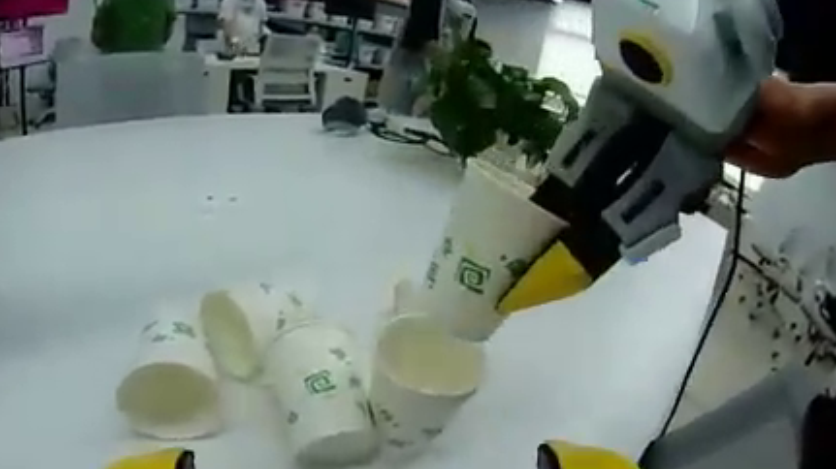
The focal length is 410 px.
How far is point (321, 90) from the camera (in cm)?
312.5
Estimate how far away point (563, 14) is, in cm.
480.1
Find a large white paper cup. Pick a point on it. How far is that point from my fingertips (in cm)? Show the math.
Where the fingertips would meet: pixel (355, 418), depth ~ 12.4 cm
Large white paper cup: pixel (497, 231), depth ~ 19.0 cm
Ahead = object depth - fingertip depth = 19.0 - 12.4 = 6.6 cm
Right of the fingertips ~ 6.7 cm
Down from the fingertips ~ -6.5 cm
Distance = sqrt(ahead**2 + right**2 + down**2) = sqrt(6.6**2 + 6.7**2 + (-6.5)**2) = 11.4 cm
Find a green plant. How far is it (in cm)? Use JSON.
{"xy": [483, 101], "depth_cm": 75.1}
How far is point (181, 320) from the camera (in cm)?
27.8
